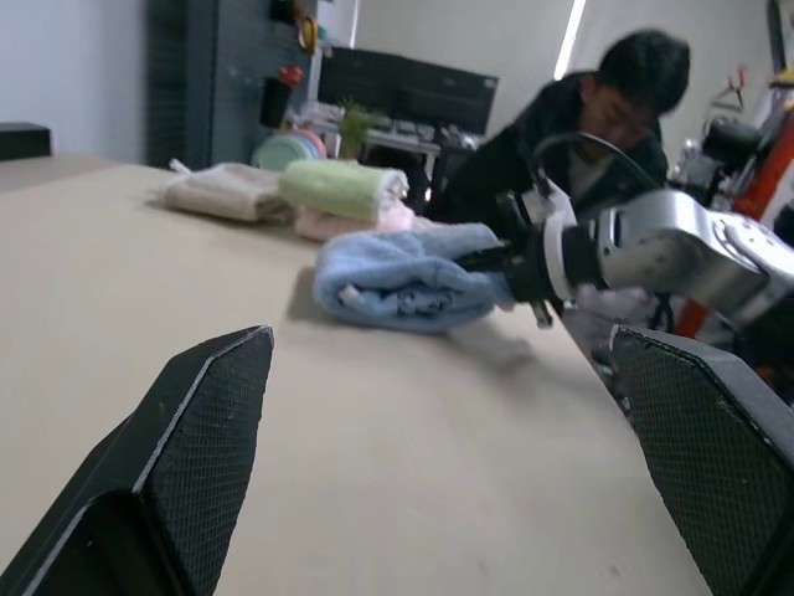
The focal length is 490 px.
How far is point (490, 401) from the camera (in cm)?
31.8
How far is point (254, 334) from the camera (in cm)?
9.4
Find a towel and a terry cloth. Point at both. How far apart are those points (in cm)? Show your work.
Towel: at (395, 279), depth ≈ 38.6 cm
Terry cloth: at (320, 226), depth ≈ 55.8 cm
Gap across the image ≈ 11.0 cm
Depth gap = 55.8 - 38.6 = 17.2 cm
Total distance = √(gap across the image² + depth gap²) = √(11.0² + 17.2²) = 20.4 cm
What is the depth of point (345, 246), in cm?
43.3
